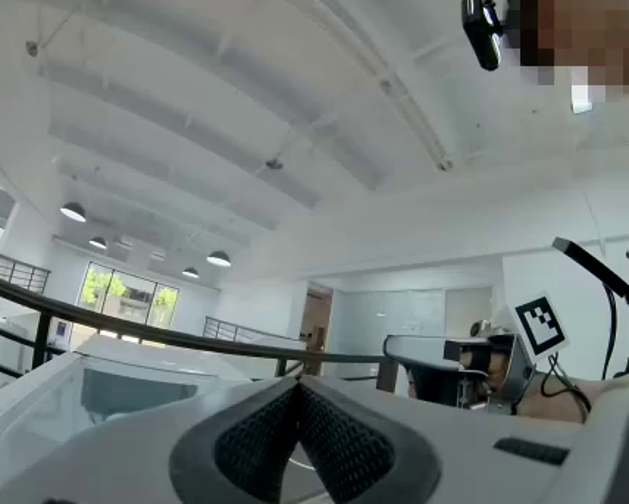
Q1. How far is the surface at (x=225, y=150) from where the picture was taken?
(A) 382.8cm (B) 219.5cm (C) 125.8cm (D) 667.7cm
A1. A

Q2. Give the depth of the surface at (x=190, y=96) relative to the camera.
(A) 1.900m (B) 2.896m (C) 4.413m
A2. B

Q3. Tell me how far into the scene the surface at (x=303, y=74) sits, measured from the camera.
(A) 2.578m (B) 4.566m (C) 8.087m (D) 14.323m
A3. A

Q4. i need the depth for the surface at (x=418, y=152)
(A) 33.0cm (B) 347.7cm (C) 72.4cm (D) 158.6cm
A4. B

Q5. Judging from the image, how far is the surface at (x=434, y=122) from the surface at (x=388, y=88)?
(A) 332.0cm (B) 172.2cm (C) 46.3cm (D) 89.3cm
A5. D

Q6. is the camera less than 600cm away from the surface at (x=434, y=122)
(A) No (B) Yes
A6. B

